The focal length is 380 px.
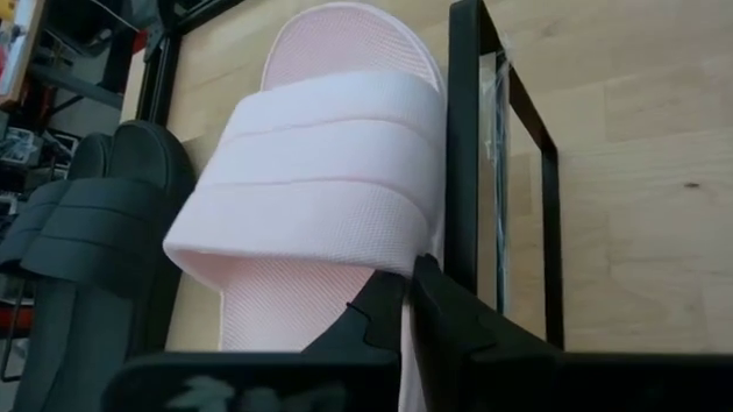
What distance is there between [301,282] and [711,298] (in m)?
0.241

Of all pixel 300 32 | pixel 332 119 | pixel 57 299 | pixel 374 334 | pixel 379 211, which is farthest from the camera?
pixel 57 299

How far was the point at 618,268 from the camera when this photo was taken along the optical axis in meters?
0.247

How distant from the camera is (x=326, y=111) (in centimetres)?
12.9

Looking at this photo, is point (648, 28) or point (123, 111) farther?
point (123, 111)

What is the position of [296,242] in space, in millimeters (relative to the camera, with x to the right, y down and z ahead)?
(-20, 11, 108)

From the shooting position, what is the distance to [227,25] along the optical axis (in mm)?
592

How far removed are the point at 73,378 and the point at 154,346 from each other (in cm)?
7.3

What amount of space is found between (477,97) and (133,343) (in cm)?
24.6

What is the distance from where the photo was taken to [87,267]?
223 millimetres

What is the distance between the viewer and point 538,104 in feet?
0.986

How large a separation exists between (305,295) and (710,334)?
23.8 cm

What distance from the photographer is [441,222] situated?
115mm

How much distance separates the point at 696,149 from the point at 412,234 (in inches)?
9.56

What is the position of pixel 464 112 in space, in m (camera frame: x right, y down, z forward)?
(0.032, -0.030, 0.122)

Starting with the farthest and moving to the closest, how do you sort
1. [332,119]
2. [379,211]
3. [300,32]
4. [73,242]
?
[73,242] > [300,32] > [332,119] > [379,211]

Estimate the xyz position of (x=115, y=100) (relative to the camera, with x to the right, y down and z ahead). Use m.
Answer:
(-1.528, -0.641, 2.276)

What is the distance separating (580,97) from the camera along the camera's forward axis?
0.284 m

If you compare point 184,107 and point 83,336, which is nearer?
point 83,336

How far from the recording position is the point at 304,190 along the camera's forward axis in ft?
0.382

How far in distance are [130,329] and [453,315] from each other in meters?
0.239

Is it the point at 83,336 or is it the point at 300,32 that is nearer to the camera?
the point at 300,32

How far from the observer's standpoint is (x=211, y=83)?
581 millimetres
